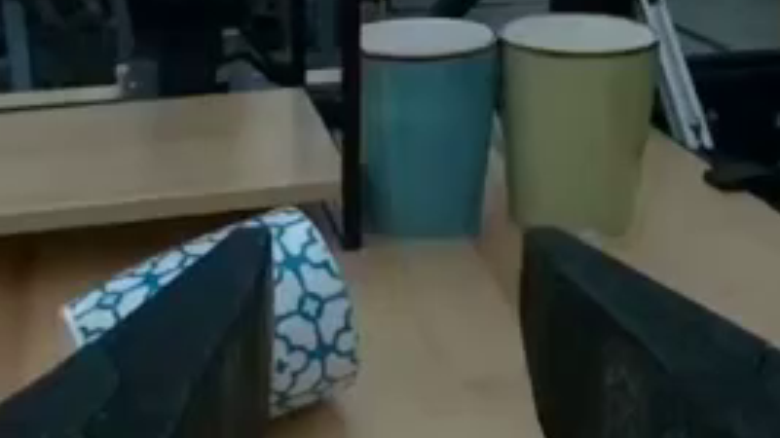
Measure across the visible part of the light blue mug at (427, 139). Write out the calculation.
Physical size ≈ 13.8 cm
Edges: (427, 18), (427, 237)
Size in the image = 237 − 18 = 219 px
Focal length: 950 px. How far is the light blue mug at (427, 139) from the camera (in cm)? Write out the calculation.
Distance = focal length × physical size / size in the image = 950 × 13.8 / 219 = 59.9 cm
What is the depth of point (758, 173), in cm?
63.2
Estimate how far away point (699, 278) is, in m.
0.52
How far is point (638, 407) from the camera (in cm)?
7.7
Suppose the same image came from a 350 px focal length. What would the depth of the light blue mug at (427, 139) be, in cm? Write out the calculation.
Distance = focal length × physical size / size in the image = 350 × 13.8 / 219 = 22.1 cm
